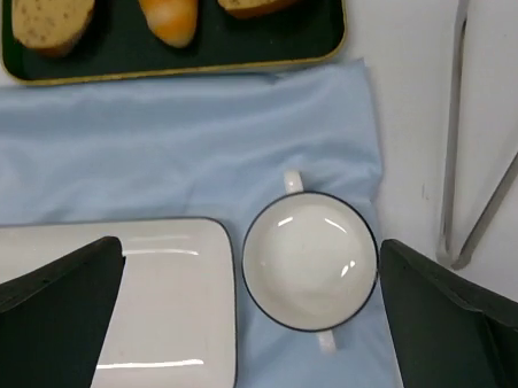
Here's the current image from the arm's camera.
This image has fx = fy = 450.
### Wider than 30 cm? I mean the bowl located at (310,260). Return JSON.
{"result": false}

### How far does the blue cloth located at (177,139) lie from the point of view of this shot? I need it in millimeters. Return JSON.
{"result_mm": 401}

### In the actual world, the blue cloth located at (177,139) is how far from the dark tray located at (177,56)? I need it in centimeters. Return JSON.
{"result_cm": 7.9}

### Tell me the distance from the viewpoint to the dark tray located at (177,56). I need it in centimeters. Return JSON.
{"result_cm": 41.4}

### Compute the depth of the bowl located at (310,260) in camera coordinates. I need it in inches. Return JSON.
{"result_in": 14.8}

